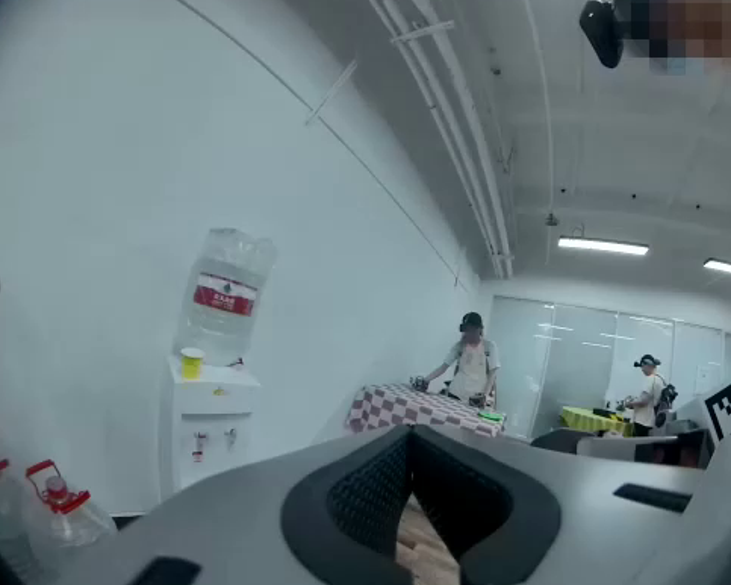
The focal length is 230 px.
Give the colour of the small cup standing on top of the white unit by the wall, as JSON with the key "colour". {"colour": "yellow"}
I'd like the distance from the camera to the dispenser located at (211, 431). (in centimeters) about 63 cm
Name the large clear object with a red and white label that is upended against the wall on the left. It is a large water bottle.
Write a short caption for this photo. Two people working at cloth-covered tables in a white room
